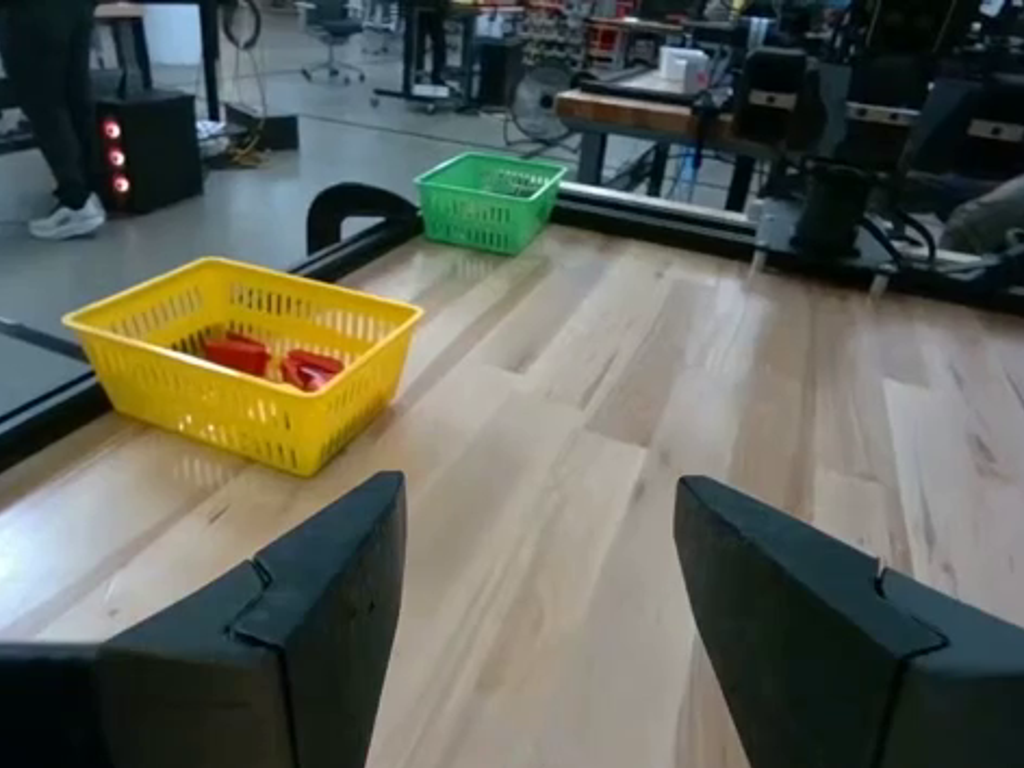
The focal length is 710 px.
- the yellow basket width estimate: 170 mm
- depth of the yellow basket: 420 mm
